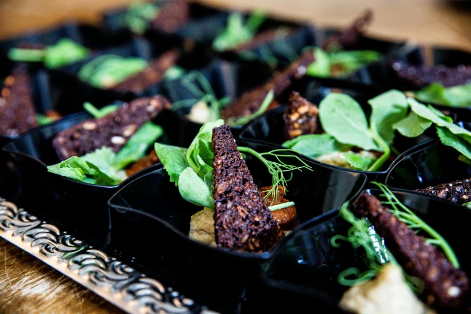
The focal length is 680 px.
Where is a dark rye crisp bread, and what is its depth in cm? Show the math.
Pixel: (239, 201)
Edge pixels: (217, 127), (254, 251)
Size in the image = √((254 − 217)² + (251 − 127)²) = 129 px
Real size ≈ 4.0 cm
Depth = focal length × real size / size in the image = 680 × 4.0 / 129 = 21.1 cm
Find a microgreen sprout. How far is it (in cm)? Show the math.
Pixel: (416, 223)
Edge pixels: (372, 182), (459, 263)
Size in the image = √((459 − 372)² + (263 − 182)²) = 119 px
Real size ≈ 3.6 cm
Depth = focal length × real size / size in the image = 680 × 3.6 / 119 = 20.6 cm
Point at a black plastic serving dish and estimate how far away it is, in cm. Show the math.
Pixel: (316, 95)
Edge pixels: (247, 124), (433, 135)
Size in the image = √((433 − 247)² + (135 − 124)²) = 186 px
Real size ≈ 7.4 cm
Depth = focal length × real size / size in the image = 680 × 7.4 / 186 = 27.1 cm
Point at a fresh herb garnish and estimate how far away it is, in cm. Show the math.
Pixel: (202, 165)
Edge pixels: (162, 163), (310, 168)
Size in the image = √((310 − 162)² + (168 − 163)²) = 148 px
Real size ≈ 5.0 cm
Depth = focal length × real size / size in the image = 680 × 5.0 / 148 = 23.0 cm
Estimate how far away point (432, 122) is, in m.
0.241
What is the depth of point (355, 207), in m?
0.203
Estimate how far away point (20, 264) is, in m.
0.233
